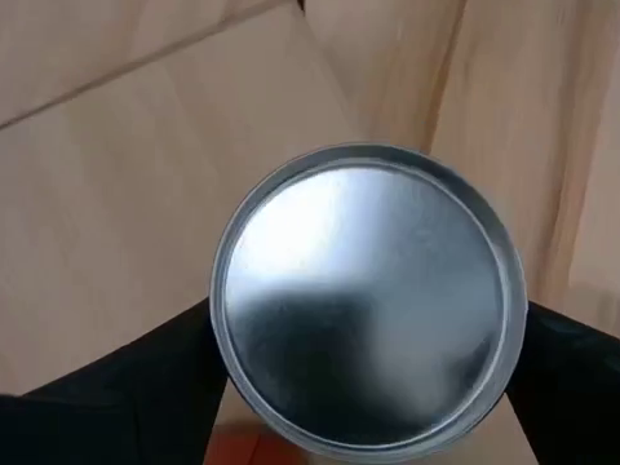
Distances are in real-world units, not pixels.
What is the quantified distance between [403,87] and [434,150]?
41 millimetres

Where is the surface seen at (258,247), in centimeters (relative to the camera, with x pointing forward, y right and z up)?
(8.7, -1.0, -0.3)

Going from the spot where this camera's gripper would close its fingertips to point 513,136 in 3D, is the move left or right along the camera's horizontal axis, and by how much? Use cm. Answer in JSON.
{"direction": "right", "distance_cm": 10.1}

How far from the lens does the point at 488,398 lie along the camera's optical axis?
0.080 metres

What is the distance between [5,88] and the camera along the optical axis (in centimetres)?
24.5

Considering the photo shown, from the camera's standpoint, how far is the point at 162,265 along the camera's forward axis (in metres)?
0.186

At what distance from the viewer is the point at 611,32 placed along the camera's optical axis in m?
0.236

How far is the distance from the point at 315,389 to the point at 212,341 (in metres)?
0.023

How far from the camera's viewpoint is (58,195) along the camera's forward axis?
19.2 centimetres

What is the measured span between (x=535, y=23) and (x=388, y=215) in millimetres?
225

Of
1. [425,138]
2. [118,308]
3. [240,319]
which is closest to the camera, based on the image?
[240,319]

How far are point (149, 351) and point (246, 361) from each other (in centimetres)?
2.0

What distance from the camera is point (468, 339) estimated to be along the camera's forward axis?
8.3 cm

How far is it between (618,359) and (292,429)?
59mm

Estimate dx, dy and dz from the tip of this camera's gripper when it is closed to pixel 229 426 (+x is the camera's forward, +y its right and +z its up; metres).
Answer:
(0.069, -0.049, -0.063)

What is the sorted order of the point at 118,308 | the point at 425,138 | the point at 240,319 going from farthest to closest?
1. the point at 425,138
2. the point at 118,308
3. the point at 240,319

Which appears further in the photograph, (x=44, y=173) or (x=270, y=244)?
(x=44, y=173)

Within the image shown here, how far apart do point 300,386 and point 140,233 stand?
131mm

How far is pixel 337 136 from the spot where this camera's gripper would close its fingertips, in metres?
0.103

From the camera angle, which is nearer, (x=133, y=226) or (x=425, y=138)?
(x=133, y=226)

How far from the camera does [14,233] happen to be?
0.626 feet

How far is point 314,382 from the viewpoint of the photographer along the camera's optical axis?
0.084 metres

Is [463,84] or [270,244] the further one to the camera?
[463,84]

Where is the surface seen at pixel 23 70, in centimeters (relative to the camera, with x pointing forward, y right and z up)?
(24.5, -16.4, 9.3)

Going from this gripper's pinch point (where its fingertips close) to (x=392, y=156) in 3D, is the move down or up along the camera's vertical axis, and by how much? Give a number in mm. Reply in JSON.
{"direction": "up", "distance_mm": 35}

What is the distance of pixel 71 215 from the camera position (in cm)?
19.0

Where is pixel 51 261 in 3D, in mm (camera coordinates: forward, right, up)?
(188, -114, -13)
